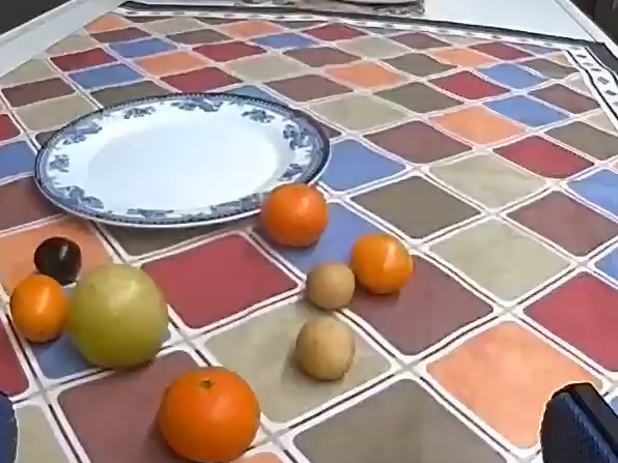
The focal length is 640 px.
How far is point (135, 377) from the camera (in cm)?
28.4
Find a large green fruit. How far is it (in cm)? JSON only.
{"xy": [116, 309], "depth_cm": 27.4}
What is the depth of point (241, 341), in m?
0.309
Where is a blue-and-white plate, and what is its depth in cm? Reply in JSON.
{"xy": [163, 160], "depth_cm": 47.1}
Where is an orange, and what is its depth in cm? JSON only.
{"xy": [296, 210], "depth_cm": 36.4}
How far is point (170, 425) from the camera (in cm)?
23.5
